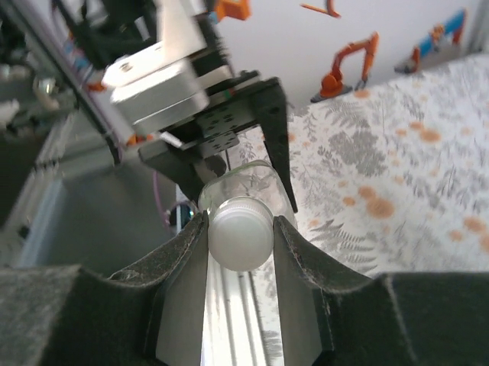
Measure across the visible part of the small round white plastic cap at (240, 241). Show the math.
Actual size ≈ 3.6 cm
Edges: (240, 197), (240, 271)
Size in pixels = 271 - 197 = 74 px
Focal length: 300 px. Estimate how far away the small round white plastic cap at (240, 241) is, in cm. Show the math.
Distance = focal length · actual size / size in pixels = 300 · 3.6 / 74 = 14.6 cm
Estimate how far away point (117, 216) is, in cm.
69.4
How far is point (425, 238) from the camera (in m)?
0.488
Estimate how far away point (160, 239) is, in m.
0.618
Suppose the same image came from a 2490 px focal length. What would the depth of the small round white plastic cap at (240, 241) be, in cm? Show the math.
Distance = focal length · actual size / size in pixels = 2490 · 3.6 / 74 = 121.1 cm
